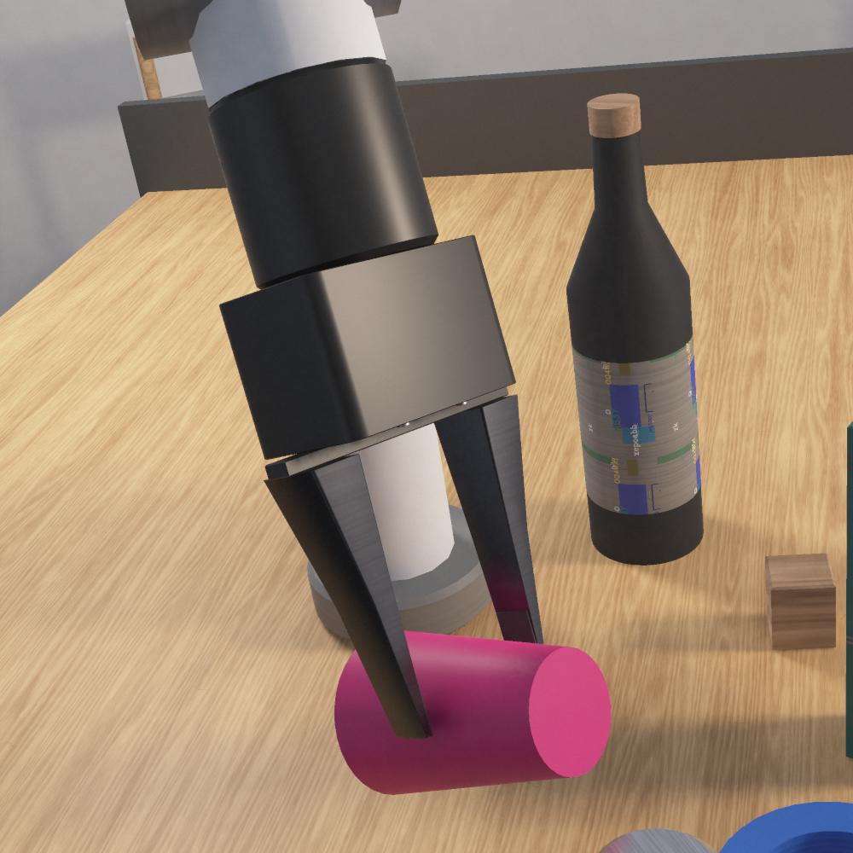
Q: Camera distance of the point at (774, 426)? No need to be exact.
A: Somewhere near 104 centimetres.
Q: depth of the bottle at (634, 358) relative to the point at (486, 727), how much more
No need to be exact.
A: 31 centimetres.
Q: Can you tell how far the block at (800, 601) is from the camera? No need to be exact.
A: Close to 80 centimetres.
